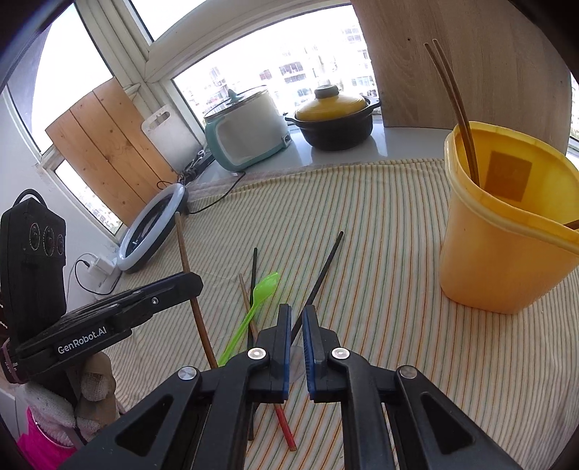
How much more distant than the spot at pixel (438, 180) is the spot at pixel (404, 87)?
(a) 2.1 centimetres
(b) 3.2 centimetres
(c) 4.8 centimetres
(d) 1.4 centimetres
(c) 4.8 centimetres
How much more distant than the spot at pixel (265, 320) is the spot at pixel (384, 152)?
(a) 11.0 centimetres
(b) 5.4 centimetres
(a) 11.0 centimetres
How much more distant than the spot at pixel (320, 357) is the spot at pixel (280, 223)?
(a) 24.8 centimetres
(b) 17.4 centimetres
(a) 24.8 centimetres
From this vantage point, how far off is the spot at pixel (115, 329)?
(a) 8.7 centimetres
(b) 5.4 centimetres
(a) 8.7 centimetres
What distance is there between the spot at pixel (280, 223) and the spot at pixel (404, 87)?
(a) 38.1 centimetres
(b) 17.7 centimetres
(a) 38.1 centimetres
